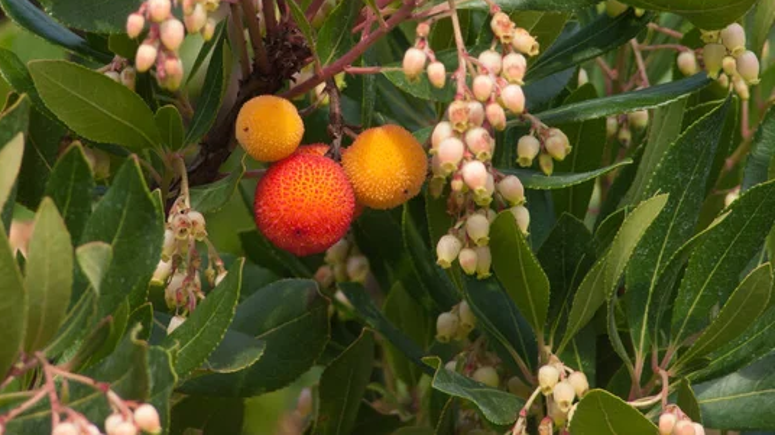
A string stretched from the green leaf at pixel (671, 221) to the red round fruit at pixel (304, 204) would measure 81 mm.
The depth at the surface at (482, 156) is 407 mm.
From the look of it, the yellow round fruit at pixel (385, 166) is 428 mm from the camera.
The distance between the camera and the green leaf at pixel (671, 221) comes out to 442 mm.
